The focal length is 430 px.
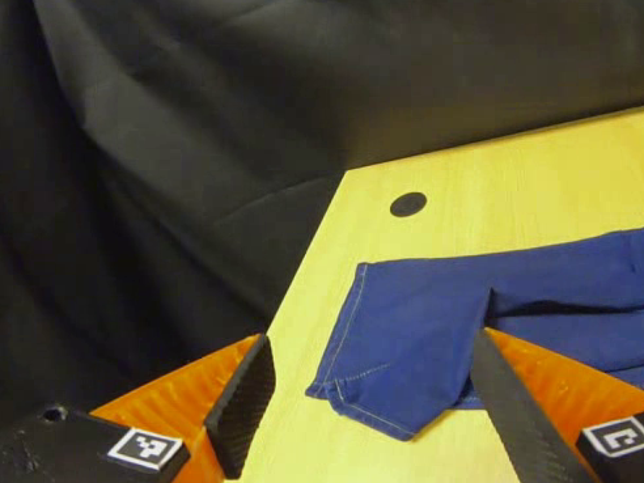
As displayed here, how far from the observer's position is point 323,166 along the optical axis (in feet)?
2.350

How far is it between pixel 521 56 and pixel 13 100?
837 millimetres

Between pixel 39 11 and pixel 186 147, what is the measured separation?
434mm

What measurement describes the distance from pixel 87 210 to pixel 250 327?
43.7 cm

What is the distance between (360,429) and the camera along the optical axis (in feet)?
1.084

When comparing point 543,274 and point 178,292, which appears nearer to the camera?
point 543,274

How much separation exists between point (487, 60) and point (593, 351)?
43.2cm

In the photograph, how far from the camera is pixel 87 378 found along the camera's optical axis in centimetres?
58.2

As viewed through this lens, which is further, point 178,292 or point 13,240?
point 178,292

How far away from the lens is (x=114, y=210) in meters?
0.756

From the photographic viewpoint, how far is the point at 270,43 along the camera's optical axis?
0.522 metres

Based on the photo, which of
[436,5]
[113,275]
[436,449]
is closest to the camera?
[436,449]

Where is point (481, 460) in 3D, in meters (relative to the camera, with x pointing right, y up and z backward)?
(0.108, -0.192, -0.258)

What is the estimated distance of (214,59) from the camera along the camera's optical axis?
559 mm

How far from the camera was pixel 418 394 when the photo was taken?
30.7 centimetres

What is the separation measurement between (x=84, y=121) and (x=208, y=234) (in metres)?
0.358

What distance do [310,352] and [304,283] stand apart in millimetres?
121

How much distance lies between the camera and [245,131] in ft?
2.212

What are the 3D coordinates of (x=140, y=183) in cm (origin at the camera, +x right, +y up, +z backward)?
(-35.3, 11.2, -75.3)

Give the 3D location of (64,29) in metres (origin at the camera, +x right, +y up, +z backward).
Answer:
(-0.488, 0.398, -0.564)

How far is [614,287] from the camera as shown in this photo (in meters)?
0.288

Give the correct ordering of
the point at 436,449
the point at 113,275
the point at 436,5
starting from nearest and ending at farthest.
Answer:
1. the point at 436,449
2. the point at 436,5
3. the point at 113,275

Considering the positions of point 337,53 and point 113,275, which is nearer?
point 337,53
